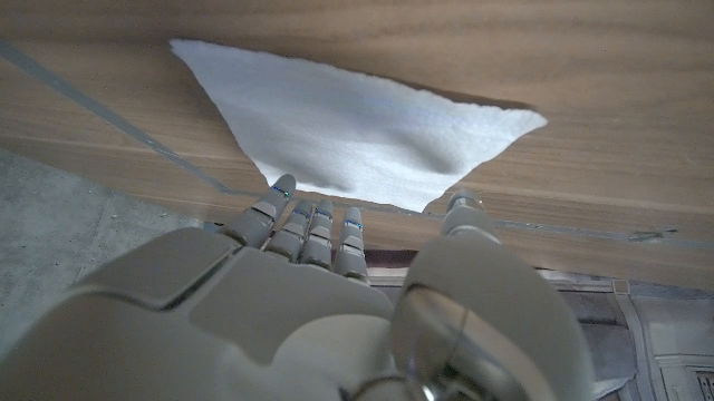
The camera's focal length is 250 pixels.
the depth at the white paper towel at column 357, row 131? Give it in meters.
Roughly 0.135 m
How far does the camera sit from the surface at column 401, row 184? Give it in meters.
Roughly 0.193 m
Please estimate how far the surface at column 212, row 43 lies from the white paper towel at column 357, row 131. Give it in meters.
Roughly 0.071 m
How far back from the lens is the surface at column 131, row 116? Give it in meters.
Roughly 0.161 m
